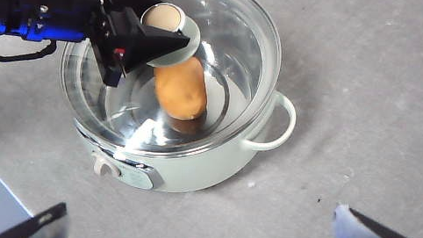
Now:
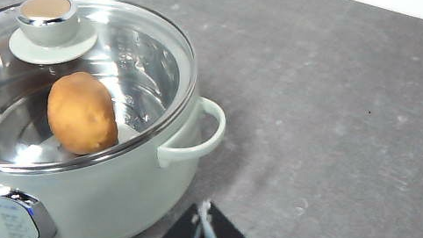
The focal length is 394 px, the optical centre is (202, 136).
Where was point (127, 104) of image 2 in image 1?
[215, 67]
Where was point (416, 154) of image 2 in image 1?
out of view
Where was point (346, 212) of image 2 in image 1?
[384, 184]
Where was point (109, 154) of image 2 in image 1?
[205, 149]
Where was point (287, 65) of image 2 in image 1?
[368, 24]
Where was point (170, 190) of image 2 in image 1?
[244, 159]
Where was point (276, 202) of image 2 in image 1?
[328, 168]
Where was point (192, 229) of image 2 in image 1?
on the gripper
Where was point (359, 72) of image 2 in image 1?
out of view
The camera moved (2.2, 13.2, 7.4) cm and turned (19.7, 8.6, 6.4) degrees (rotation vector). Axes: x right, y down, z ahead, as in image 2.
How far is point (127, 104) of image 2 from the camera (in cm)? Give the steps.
Match in image 1: (215, 67)
Lens distortion: small
With the camera's turn undone = (215, 67) rotated by (-19.7, -8.6, -6.4) degrees = (155, 206)
Disparity in y = 206 - 104 = 102 px
Pixels from centre = 206 - 136 = 70 px
Depth = (focal length * move down - pixels from centre * move ahead) / disparity = (394 * 13.2 - 70 * 7.4) / 102 = (5200.8 - 518) / 102 = 4682.8 / 102 = 45.9 cm
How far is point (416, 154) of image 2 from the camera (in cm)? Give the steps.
Match in image 1: out of view, so can't triangulate
Depth: about 47.0 cm
